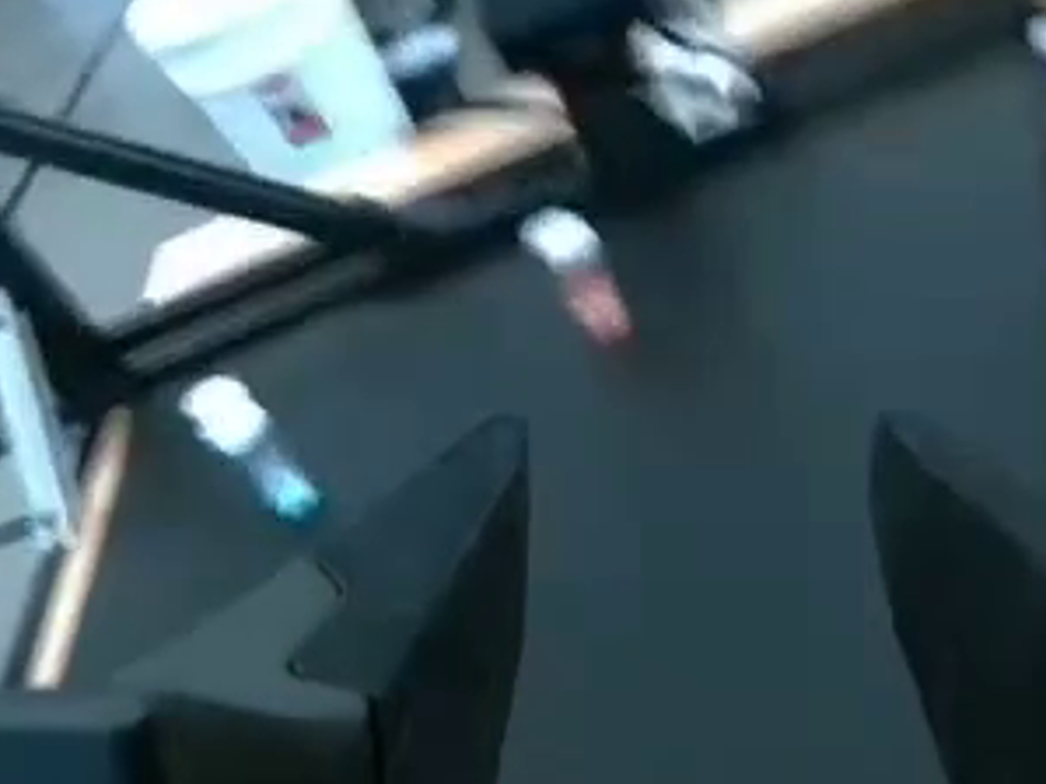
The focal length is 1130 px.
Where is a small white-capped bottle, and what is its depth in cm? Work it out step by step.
Pixel: (229, 418)
Edge pixels: (199, 381), (302, 518)
Size in the image = √((302 - 199)² + (518 - 381)²) = 171 px
Actual size ≈ 8.2 cm
Distance = focal length × actual size / size in the image = 1130 × 8.2 / 171 = 54.2 cm
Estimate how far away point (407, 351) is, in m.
0.62
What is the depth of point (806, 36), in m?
0.69
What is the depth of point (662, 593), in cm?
43.3
